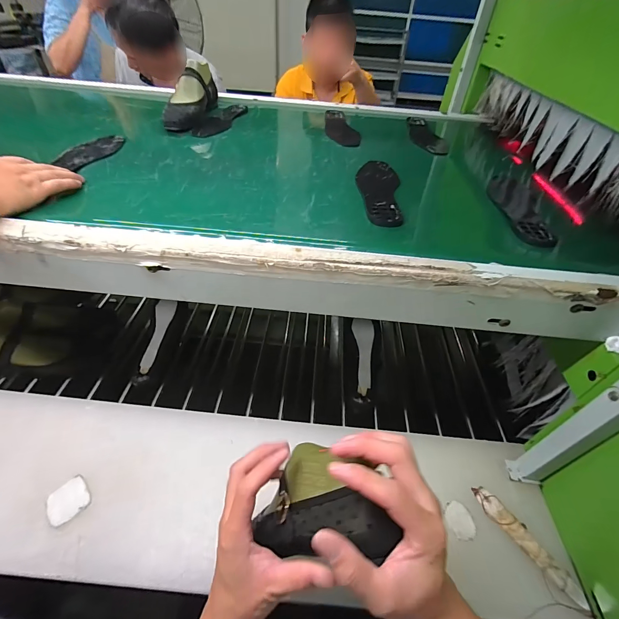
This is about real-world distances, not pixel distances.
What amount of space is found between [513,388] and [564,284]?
1.190 feet

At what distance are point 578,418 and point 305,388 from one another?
1.489 ft

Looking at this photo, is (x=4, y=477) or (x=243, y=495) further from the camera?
(x=4, y=477)

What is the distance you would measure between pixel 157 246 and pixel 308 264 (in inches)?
7.28

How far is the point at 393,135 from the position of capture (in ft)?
2.560

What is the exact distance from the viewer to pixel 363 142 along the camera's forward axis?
74.0 cm

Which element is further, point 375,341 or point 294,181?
point 375,341

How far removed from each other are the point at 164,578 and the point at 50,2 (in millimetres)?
1825

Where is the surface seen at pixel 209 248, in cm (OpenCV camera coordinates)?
(-12.1, -7.4, 39.5)

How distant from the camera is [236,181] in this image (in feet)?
1.818

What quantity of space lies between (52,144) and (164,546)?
75.9cm

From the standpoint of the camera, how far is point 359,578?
241 mm

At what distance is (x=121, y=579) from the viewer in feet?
1.350

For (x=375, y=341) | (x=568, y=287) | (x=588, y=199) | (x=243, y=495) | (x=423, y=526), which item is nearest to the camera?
(x=423, y=526)

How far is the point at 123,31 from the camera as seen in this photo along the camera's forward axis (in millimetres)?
967

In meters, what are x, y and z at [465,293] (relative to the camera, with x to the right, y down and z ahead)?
(0.193, -0.019, 0.402)

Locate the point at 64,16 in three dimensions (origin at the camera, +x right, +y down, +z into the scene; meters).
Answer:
(-0.908, -1.087, 1.207)

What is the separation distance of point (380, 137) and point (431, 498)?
2.443 ft

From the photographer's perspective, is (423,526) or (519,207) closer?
(423,526)

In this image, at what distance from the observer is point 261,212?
48.3 cm

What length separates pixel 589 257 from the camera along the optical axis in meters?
0.513

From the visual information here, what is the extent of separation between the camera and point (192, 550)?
44.2cm

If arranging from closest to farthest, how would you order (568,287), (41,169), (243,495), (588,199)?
(243,495) < (568,287) < (41,169) < (588,199)
